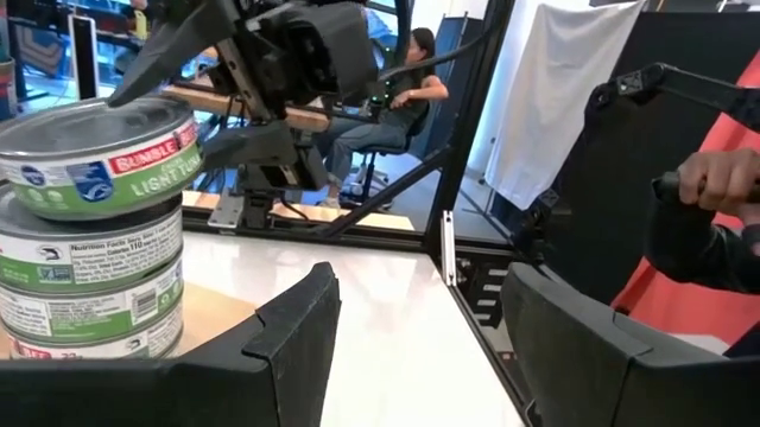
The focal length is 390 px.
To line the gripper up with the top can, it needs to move 13.5 centimeters to the left.
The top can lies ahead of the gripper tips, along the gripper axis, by 7.0 centimeters.
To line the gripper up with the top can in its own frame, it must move 2.1 centimeters up.
